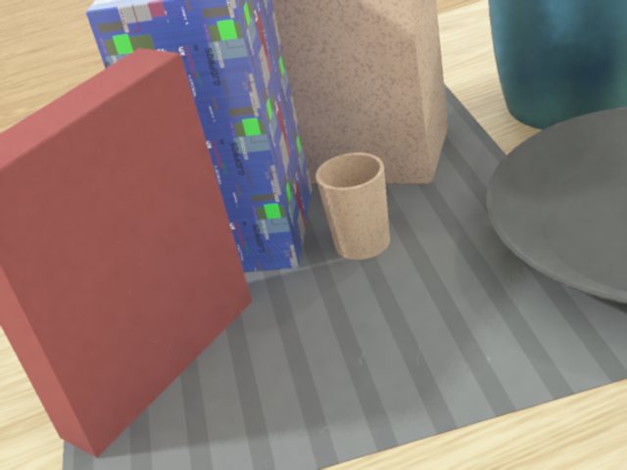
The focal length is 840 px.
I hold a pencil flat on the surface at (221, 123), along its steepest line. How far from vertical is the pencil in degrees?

0

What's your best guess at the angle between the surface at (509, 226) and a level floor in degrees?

37

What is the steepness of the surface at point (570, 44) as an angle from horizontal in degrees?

87

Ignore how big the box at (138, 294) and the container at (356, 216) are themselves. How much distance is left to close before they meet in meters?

0.061

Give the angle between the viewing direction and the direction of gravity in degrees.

55

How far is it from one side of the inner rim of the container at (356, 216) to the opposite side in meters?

0.036

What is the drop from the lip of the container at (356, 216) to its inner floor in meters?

0.050

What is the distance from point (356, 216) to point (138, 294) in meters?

0.141

